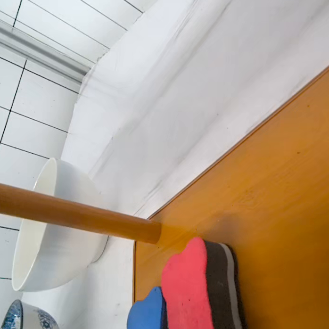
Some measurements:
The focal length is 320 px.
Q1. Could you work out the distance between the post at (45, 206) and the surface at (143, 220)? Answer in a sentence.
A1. A straight line from the post at (45, 206) to the surface at (143, 220) would be 6.4cm long.

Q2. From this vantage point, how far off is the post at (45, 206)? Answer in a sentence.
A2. The z-distance from the camera to the post at (45, 206) is 19.6cm.

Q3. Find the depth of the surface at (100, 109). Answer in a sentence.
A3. The surface at (100, 109) is at a depth of 50.5cm.

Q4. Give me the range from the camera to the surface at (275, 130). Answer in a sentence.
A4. The estimated depth of the surface at (275, 130) from the camera is 16.3cm.

